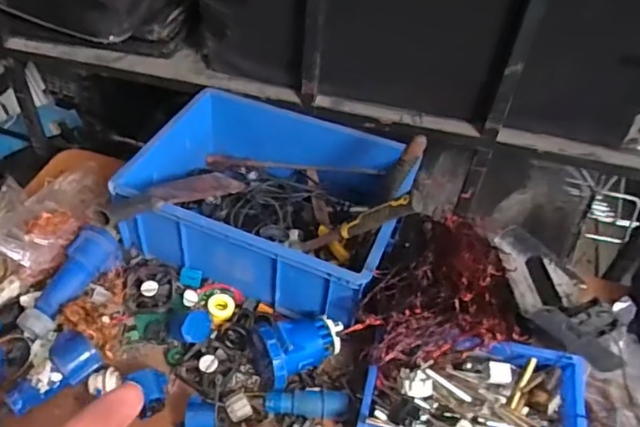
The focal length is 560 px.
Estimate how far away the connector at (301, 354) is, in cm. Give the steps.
Edge pixels: (253, 344), (341, 344)
True size ~ 14.1 cm
Apparent size = 341 - 253 = 88 px
Distance = focal length * true size / apparent size = 560 * 14.1 / 88 = 89.7 cm
